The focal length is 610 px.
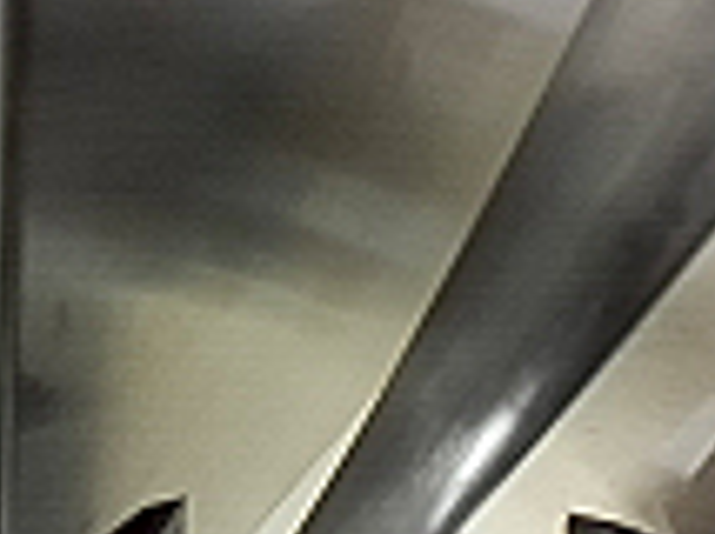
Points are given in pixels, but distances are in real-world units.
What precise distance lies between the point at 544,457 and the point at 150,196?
0.98m

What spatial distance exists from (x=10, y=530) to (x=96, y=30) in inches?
5.68

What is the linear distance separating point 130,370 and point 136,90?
8.8 cm

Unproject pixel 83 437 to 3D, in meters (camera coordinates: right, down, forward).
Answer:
(-0.076, 0.048, 0.160)

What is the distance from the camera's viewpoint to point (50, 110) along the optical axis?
9.1 centimetres

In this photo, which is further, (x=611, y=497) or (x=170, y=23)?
(x=611, y=497)

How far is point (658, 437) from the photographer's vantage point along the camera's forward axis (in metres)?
0.87

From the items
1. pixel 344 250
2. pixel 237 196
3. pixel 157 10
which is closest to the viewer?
pixel 157 10

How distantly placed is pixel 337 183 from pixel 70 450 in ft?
0.37

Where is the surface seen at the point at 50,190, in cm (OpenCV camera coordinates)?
(-5.4, -1.4, 10.1)

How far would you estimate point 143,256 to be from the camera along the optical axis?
136mm

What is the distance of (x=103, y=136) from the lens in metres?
0.10

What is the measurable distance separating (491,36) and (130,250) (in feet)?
0.45

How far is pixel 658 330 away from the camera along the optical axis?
32.22 inches

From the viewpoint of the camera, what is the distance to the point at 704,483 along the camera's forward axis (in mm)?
853

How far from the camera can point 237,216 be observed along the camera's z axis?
16.1 cm

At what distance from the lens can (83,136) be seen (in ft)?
0.33

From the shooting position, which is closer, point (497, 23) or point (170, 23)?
point (170, 23)

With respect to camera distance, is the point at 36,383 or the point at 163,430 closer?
the point at 36,383

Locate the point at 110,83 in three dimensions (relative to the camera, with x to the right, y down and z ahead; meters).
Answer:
(-0.042, -0.031, 0.098)

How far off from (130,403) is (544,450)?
0.92 meters

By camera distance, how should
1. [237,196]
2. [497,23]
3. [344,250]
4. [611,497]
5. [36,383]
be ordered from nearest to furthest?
[36,383] < [237,196] < [497,23] < [344,250] < [611,497]

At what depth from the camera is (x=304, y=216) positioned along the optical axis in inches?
7.60
